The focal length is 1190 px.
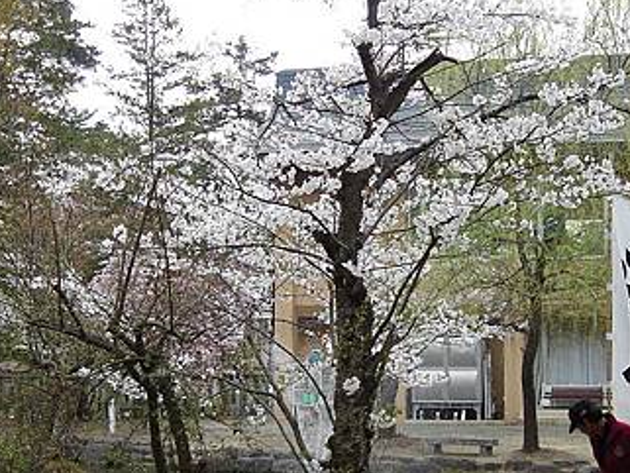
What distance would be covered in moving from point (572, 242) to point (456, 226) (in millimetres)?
11792

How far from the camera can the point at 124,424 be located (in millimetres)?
24255

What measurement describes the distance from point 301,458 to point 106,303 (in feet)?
12.0

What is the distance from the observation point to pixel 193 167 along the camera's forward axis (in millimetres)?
11716

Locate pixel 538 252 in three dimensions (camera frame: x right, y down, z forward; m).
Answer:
(3.84, 0.27, 20.43)

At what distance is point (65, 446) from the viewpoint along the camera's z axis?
1563 centimetres

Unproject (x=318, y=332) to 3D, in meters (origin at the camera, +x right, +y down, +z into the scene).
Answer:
(0.04, 0.96, 11.78)

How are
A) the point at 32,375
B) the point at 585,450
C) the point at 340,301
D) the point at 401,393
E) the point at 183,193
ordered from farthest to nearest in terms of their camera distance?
1. the point at 401,393
2. the point at 585,450
3. the point at 32,375
4. the point at 183,193
5. the point at 340,301

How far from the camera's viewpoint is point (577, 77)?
61.0ft

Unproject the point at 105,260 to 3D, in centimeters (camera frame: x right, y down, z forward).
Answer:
(-333, 37, 1875)

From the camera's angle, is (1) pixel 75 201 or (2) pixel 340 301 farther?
(1) pixel 75 201

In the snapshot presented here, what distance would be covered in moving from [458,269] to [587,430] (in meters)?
13.3

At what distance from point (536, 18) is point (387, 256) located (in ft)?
9.30

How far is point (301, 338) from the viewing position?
23.0m

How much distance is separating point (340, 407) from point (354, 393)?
0.17 m

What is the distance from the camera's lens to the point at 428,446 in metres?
22.7

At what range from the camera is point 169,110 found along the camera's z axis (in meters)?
26.0

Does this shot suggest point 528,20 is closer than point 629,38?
Yes

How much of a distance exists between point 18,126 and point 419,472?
30.2ft

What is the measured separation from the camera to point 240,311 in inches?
436

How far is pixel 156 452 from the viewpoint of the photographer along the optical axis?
8176 millimetres

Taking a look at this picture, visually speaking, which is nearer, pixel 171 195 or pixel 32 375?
pixel 171 195

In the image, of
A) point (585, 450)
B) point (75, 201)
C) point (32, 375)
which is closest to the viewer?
point (32, 375)
